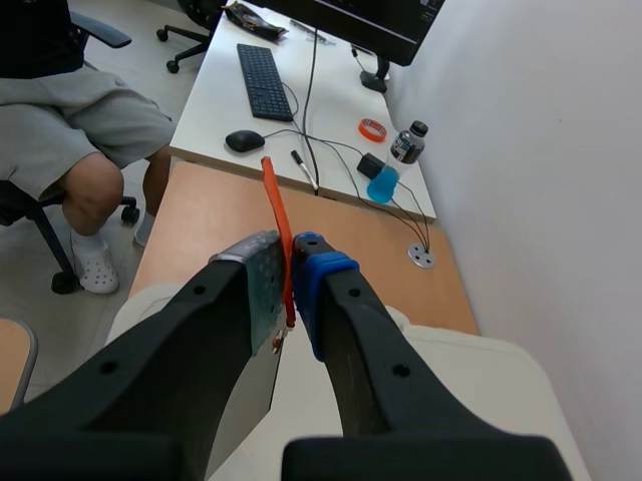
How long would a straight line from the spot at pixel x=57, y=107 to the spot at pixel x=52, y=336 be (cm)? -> about 68.5 centimetres
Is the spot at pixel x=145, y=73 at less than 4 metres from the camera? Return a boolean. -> true
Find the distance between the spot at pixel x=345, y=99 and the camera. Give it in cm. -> about 130.2 centimetres
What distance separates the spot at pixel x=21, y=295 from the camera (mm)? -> about 1229 millimetres
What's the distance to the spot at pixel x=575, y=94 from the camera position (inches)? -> about 28.9 inches
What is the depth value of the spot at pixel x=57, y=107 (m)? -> about 0.992 metres
